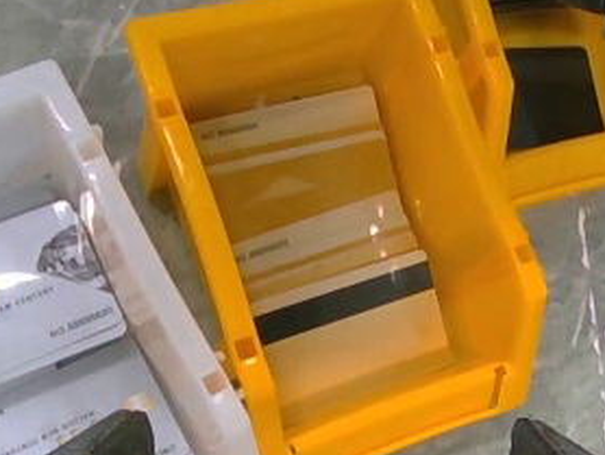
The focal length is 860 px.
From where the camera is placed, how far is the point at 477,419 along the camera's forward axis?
348 millimetres

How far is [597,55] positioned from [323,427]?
25.3cm

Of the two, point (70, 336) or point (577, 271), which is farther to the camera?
point (577, 271)

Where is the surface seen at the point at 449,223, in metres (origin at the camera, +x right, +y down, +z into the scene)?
(0.061, -0.001, 0.355)

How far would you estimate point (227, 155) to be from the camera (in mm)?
362

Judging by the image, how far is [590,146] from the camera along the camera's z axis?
389 millimetres

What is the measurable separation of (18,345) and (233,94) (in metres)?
0.132

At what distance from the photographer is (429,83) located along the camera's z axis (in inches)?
13.55

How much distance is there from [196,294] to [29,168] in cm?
8.5

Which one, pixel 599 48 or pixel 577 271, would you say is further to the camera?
pixel 599 48

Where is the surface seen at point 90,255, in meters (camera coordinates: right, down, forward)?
(-0.082, 0.012, 0.334)

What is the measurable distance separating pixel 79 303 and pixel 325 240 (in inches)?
4.14

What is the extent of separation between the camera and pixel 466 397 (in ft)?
1.122

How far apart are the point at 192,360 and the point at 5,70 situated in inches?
6.72

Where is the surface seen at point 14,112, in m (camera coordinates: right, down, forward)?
(-0.096, -0.038, 0.295)

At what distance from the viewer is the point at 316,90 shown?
382mm

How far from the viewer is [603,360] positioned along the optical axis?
1.326 ft

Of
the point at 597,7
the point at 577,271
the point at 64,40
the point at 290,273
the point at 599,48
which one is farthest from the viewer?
the point at 599,48

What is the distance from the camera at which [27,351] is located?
12.61 inches

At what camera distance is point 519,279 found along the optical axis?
31.9cm

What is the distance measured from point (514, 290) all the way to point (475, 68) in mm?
91

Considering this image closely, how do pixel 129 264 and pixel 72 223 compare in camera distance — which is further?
pixel 72 223

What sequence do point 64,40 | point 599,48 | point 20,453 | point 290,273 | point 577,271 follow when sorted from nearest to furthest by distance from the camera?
point 20,453, point 290,273, point 64,40, point 577,271, point 599,48
